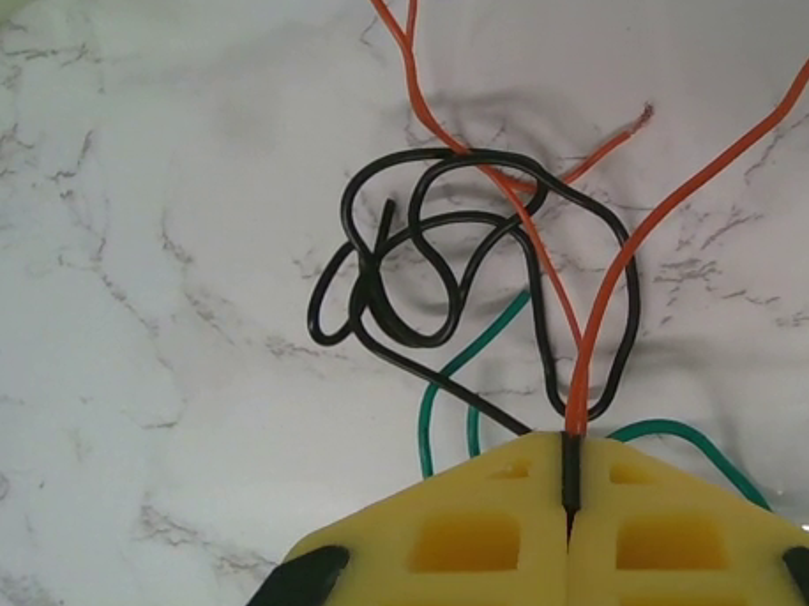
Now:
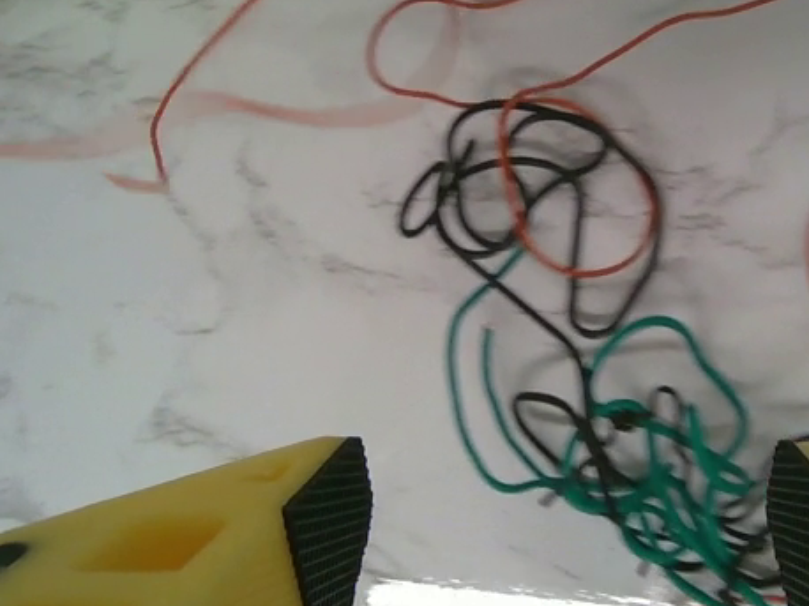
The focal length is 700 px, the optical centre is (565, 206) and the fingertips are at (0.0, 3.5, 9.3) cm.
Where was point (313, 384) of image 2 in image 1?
[284, 480]
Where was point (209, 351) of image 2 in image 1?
[176, 445]
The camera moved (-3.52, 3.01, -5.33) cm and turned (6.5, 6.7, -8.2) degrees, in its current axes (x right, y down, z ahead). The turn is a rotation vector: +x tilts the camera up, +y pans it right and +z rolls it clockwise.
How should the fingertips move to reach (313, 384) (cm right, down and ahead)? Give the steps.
Match in image 1: (284, 480)
Lens distortion: small
Corrected for the turn = (284, 480) rotated by (-6.5, -6.7, 8.2) degrees = (118, 541)
Disparity in x = 118 - 313 = -195 px
Pixels from centre = 118 - 565 = -447 px
Depth = (focal length * move right - pixels from centre * move ahead) / disparity = (700 * (-3.52) - (-447) * (-5.33)) / (-195) = (-2464 - 2382.51) / (-195) = -4846.51 / (-195) = 24.9 cm
Right of the camera = (x - centre x) * depth / focal length = (313 - 565) * 24.9 / 700 = -9.0 cm
Down from the camera = (y - centre y) * depth / focal length = (384 - 206) * 24.9 / 700 = 6.3 cm
From the fingertips = (right, down, depth) - fingertips = (-9.0, 6.3, 24.9) - (0.0, 3.5, 9.3) = (-9.0, 2.8, 15.6) cm
Between the fingers? no
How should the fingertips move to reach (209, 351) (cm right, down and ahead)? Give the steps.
Match in image 1: (176, 445)
Lens distortion: small
Corrected for the turn = (176, 445) rotated by (-6.5, -6.7, 8.2) degrees = (-1, 489)
Disparity in x = -1 - 209 = -210 px
Pixels from centre = -1 - 565 = -566 px
Depth = (focal length * move right - pixels from centre * move ahead) / disparity = (700 * (-3.52) - (-566) * (-5.33)) / (-210) = (-2464 - 3016.78) / (-210) = -5480.78 / (-210) = 26.1 cm
Right of the camera = (x - centre x) * depth / focal length = (209 - 565) * 26.1 / 700 = -13.3 cm
Down from the camera = (y - centre y) * depth / focal length = (351 - 206) * 26.1 / 700 = 5.4 cm
From the fingertips = (right, down, depth) - fingertips = (-13.3, 5.4, 26.1) - (0.0, 3.5, 9.3) = (-13.3, 1.9, 16.8) cm
Between the fingers? no
